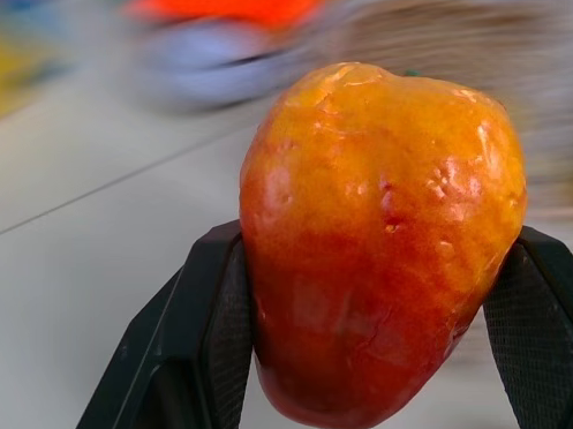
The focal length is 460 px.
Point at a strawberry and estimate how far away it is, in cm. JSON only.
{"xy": [383, 255], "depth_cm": 7.0}
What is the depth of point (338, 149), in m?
0.073
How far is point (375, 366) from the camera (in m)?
0.074
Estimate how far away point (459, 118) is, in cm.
7.6
